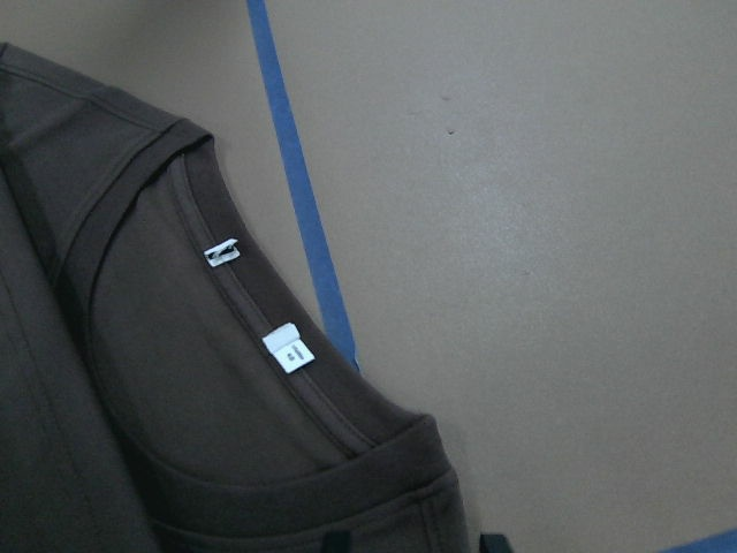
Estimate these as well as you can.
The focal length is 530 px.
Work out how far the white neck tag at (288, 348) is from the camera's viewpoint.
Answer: 8.2 inches
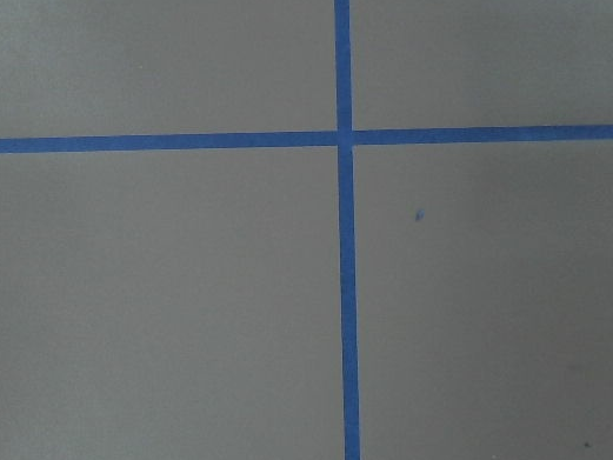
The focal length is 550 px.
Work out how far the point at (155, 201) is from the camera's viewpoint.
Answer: 14.2 inches
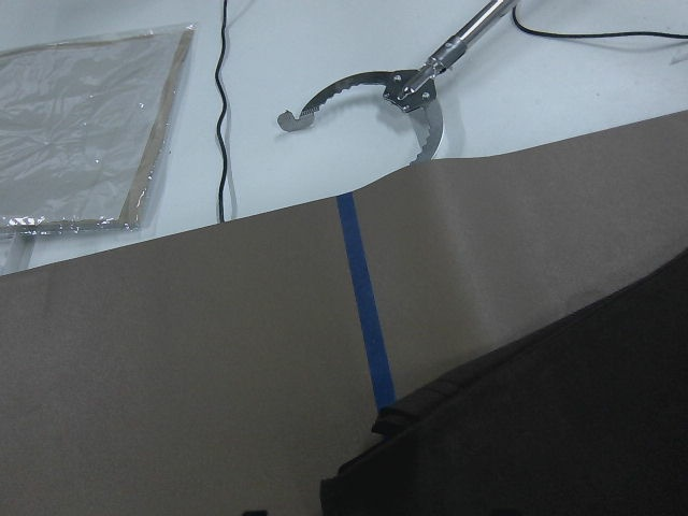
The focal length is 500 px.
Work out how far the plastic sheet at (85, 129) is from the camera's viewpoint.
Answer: 20.7 inches
